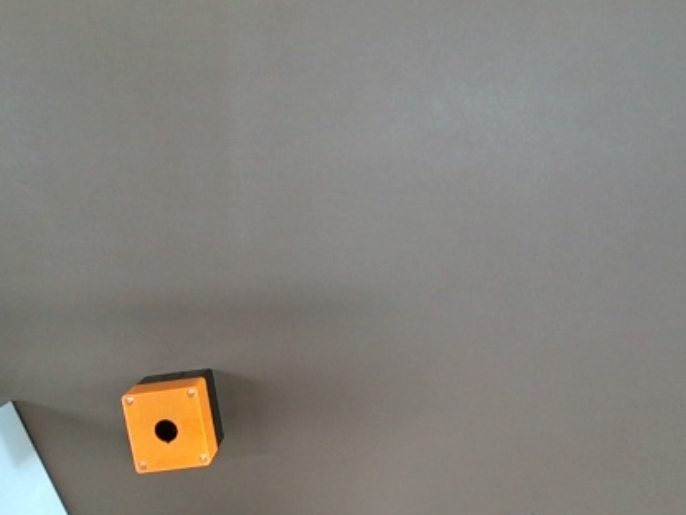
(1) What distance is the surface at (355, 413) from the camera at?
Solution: 25.2 inches.
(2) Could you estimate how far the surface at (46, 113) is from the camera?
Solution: 24.5 inches.
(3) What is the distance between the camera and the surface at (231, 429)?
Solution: 25.5 inches.
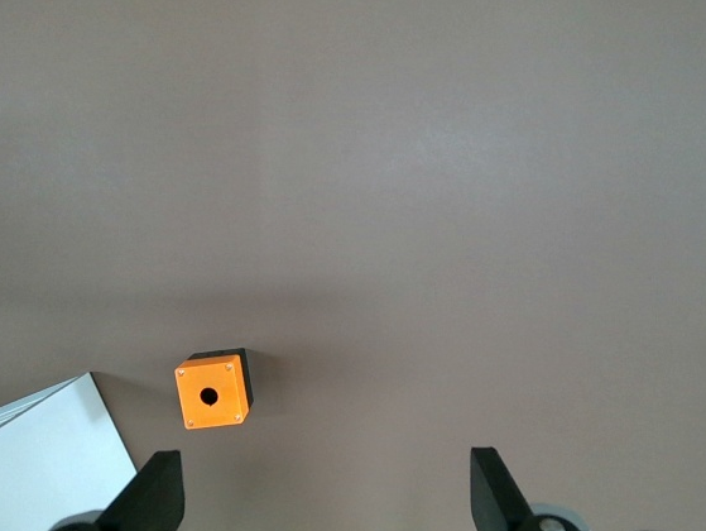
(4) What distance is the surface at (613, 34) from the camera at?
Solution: 22.8 inches.
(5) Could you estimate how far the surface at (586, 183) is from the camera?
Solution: 23.7 inches.
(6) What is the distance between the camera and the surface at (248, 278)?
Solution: 24.6 inches.
